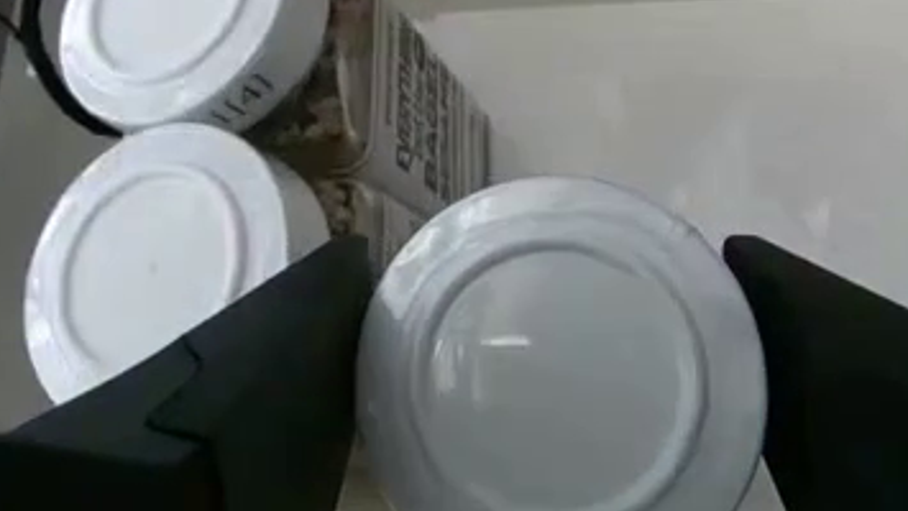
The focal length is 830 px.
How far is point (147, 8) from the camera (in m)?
0.130
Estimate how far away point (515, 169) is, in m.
0.219
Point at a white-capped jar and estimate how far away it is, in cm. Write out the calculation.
Position in the image: (553, 369)
Edge pixels: (356, 380), (766, 380)
Span in pixels = 766 - 356 = 410 px
True span ~ 4.2 cm
Distance from the camera = focal length * true span / span in pixels = 830 * 4.2 / 410 = 8.5 cm
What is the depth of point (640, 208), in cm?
8.7
